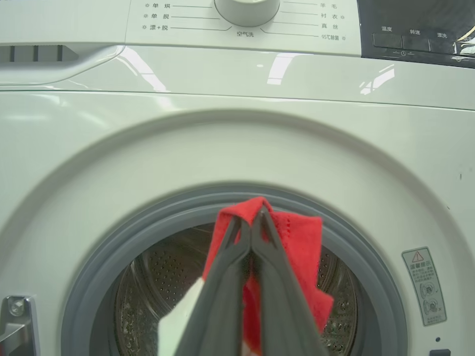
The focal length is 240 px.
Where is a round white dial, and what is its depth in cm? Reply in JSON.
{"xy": [247, 13], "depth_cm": 19.0}
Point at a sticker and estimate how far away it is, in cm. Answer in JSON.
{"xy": [418, 261], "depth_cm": 21.7}
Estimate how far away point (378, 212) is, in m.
0.215
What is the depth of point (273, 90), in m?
0.200
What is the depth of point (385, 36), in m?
0.204
